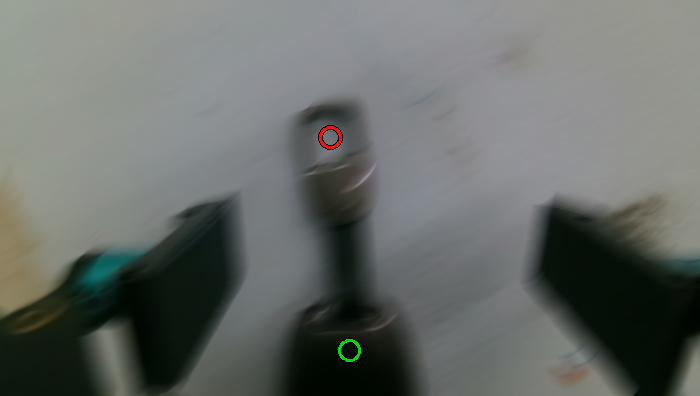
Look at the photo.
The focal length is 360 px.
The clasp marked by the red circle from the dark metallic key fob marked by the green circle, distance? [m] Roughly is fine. 0.07
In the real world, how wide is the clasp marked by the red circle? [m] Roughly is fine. 0.02
